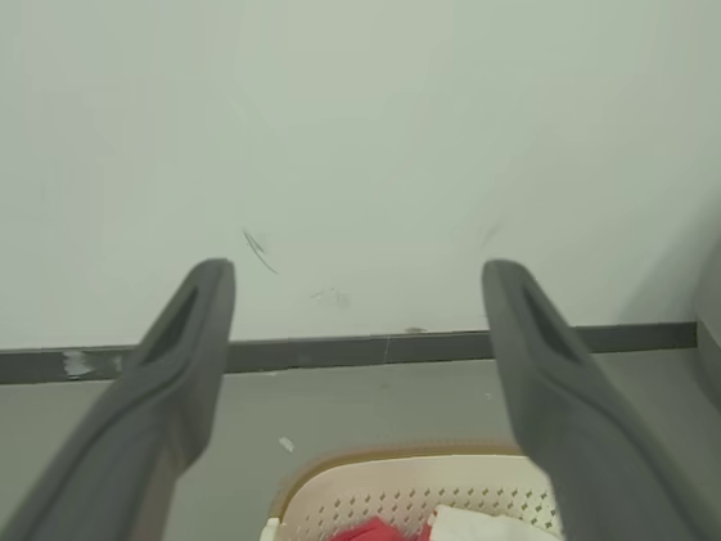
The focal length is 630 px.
> Say the depth of the spot at pixel <679, 306>. (Unit: millimetres)
818 mm
> Say the depth of the spot at pixel <170, 194>. (Unit: millimetres)
598 mm
> Say the depth of the spot at pixel <68, 283>. (Unit: millimetres)
640 mm
